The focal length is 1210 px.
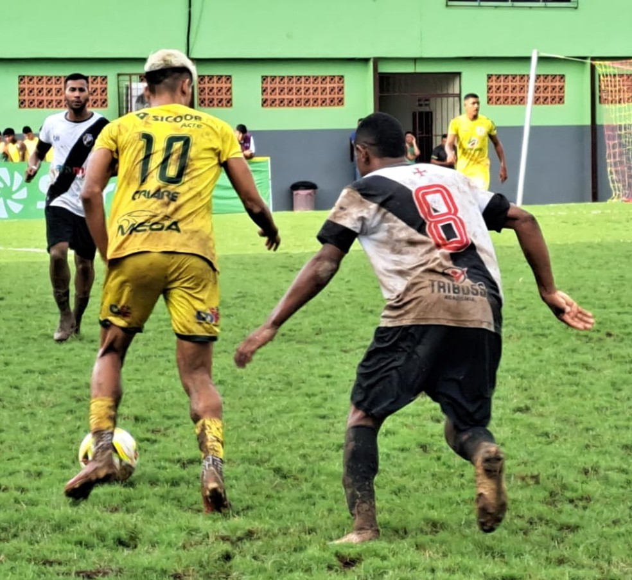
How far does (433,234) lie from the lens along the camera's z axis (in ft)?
15.0

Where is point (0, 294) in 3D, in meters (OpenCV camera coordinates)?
(-3.23, 0.05, 12.39)

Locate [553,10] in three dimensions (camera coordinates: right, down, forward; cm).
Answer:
(638, -751, 3256)

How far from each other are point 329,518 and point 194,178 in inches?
61.5

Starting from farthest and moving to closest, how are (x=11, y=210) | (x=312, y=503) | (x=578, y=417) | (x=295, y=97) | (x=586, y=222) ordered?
(x=295, y=97) > (x=11, y=210) > (x=586, y=222) > (x=578, y=417) > (x=312, y=503)

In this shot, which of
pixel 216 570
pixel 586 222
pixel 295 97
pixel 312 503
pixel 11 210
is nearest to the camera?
pixel 216 570

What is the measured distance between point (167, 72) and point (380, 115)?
1124 millimetres

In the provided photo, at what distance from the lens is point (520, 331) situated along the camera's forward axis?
32.2 feet

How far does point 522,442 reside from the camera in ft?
20.8

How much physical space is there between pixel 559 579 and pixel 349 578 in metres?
0.71

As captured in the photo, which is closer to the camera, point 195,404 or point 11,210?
point 195,404

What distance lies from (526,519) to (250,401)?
111 inches

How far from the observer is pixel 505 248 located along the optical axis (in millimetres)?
15992

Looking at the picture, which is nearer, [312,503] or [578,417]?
[312,503]

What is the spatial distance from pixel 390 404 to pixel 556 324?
5822 millimetres

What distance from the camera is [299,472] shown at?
18.9ft

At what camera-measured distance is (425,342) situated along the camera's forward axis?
178 inches

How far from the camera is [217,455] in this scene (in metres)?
5.05

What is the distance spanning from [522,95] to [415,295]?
2939 centimetres

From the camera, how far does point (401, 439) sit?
252 inches

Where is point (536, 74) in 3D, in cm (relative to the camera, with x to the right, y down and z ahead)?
(594, -581, 3262)

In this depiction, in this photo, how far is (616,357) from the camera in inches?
343

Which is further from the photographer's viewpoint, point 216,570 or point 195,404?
point 195,404
